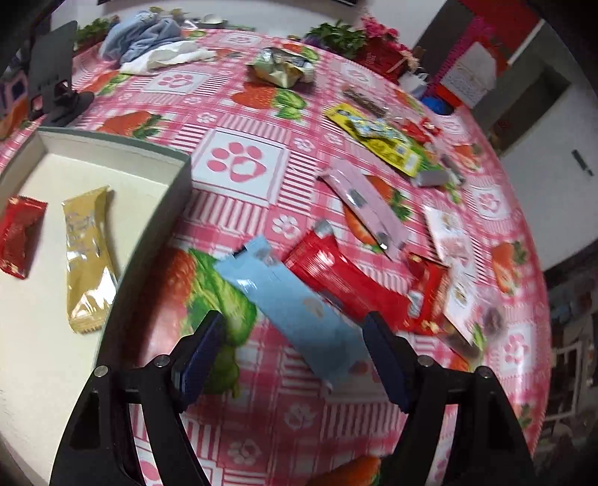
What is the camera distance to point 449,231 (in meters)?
0.18

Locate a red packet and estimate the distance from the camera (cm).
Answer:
[336, 272], 13.0 cm

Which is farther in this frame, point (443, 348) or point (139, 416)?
point (443, 348)

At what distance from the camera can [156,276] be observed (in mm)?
112

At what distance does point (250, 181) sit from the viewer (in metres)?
0.15

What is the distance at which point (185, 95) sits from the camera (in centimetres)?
17.6

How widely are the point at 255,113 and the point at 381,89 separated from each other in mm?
313

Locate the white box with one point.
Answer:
[165, 194]

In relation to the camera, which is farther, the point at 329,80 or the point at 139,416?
the point at 329,80

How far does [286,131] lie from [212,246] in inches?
5.15

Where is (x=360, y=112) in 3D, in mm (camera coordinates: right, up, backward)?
(85, 181, -244)

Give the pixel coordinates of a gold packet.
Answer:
(88, 257)

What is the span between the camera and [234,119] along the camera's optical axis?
177 millimetres

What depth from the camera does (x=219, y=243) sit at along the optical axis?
0.431 ft

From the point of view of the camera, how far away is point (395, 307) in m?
0.14

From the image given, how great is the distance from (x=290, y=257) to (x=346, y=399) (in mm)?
93

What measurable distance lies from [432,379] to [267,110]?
0.793 ft

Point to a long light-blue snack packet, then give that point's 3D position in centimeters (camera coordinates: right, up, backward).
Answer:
(287, 302), at (-0.3, -2.4, -11.7)

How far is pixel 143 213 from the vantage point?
0.394 ft

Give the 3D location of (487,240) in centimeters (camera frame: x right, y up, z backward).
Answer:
(27.6, 2.0, -24.0)

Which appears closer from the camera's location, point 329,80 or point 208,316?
point 208,316
